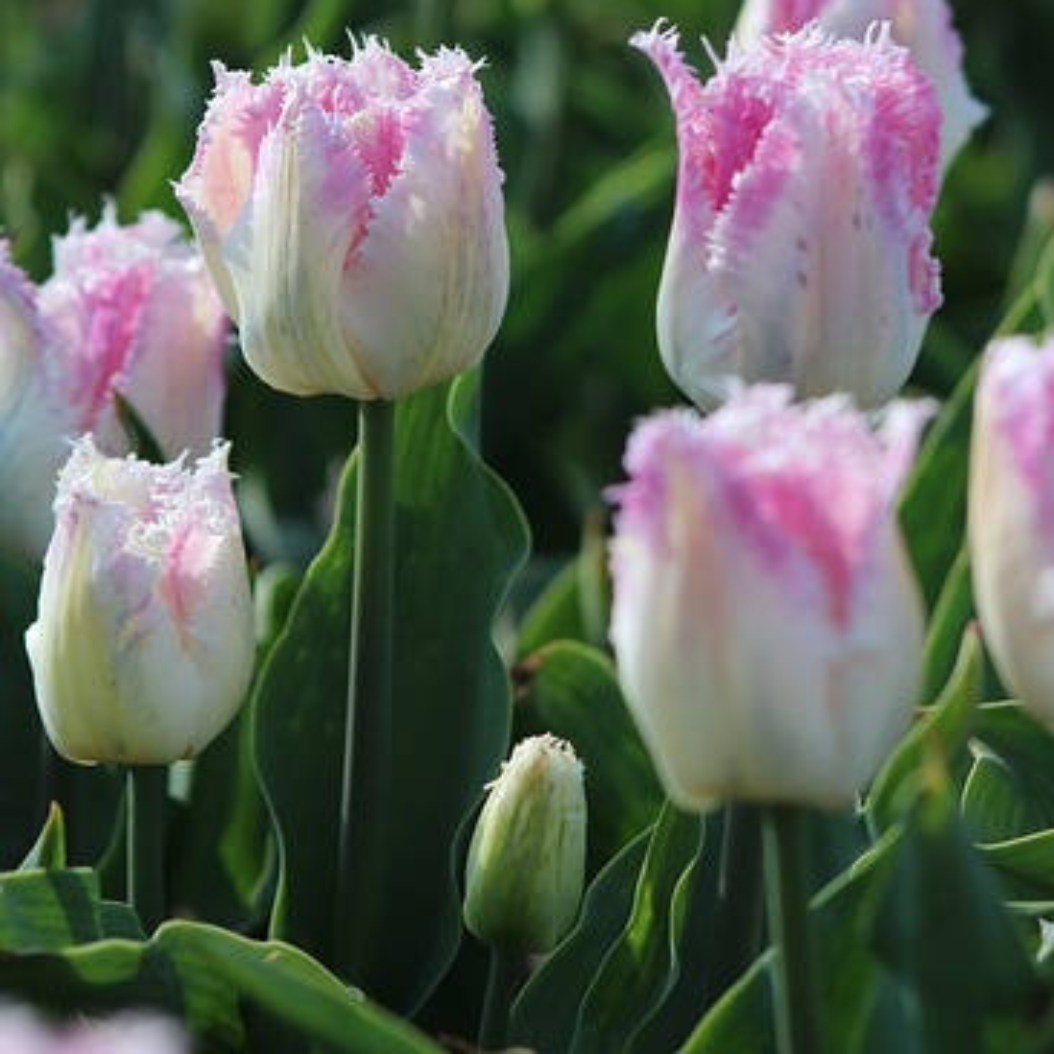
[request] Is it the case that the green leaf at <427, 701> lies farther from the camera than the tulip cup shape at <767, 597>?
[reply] Yes.
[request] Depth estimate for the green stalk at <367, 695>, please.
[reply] 92.9 centimeters.
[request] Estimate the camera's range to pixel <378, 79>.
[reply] 88.5 centimeters.
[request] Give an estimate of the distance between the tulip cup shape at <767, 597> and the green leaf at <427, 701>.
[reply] 21.6 centimeters.
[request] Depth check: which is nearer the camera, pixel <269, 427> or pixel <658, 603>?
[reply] Pixel <658, 603>.
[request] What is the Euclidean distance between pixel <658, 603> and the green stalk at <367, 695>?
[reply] 15.6 centimeters.
